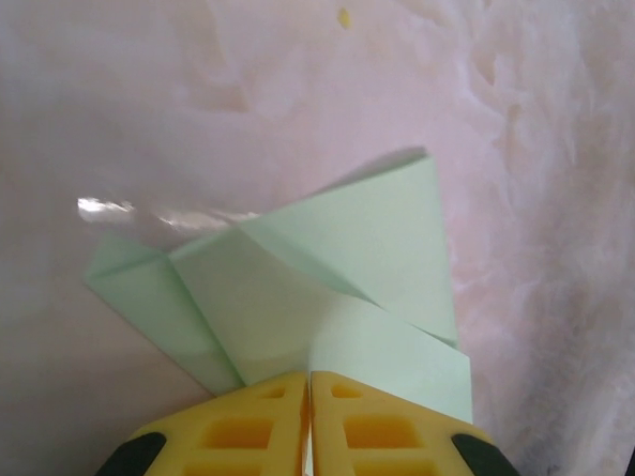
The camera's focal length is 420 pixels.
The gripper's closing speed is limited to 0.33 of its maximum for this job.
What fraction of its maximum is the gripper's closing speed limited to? 0.33 of maximum
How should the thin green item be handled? gently, so it doesn't tear or crumple
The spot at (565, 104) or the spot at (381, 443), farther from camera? spot at (565, 104)
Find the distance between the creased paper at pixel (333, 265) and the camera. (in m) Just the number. 0.097
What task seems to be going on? folding or picking up paper
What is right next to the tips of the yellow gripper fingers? the folded pale green paper
